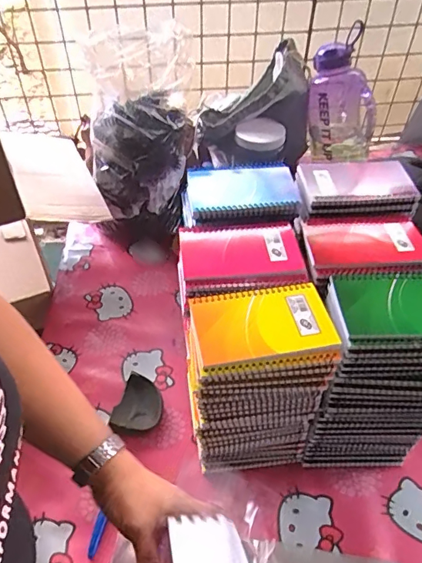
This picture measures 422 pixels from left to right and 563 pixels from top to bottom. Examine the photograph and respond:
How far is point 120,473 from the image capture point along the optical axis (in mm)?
393

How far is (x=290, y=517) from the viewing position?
0.545 metres

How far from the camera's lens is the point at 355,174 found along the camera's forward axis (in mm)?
598

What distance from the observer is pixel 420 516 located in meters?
0.550

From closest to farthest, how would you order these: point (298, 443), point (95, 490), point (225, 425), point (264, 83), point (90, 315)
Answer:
point (95, 490)
point (225, 425)
point (298, 443)
point (90, 315)
point (264, 83)

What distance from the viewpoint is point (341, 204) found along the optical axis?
0.548m

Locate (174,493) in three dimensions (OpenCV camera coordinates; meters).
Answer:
(-0.034, 0.194, 0.405)

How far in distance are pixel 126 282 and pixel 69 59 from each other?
486 mm

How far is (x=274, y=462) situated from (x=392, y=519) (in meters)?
0.152

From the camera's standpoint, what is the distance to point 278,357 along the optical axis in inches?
16.38

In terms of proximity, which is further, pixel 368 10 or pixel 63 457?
pixel 368 10

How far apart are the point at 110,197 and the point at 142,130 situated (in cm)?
13.8

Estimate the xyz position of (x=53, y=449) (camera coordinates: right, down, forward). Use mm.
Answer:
(-145, 156, 405)

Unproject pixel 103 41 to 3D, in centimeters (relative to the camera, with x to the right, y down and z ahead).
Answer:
(-21.2, -46.7, 89.4)

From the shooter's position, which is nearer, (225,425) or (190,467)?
(225,425)

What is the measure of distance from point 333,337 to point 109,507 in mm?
252

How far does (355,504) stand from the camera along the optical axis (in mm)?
556

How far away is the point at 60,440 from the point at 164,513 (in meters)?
0.115

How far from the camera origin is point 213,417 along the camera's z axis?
0.476 metres

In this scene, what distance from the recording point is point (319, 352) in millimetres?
423

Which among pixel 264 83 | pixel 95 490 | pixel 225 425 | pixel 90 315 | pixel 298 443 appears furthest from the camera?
pixel 264 83

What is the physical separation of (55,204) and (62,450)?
1.515ft

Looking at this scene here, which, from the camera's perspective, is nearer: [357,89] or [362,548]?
[362,548]
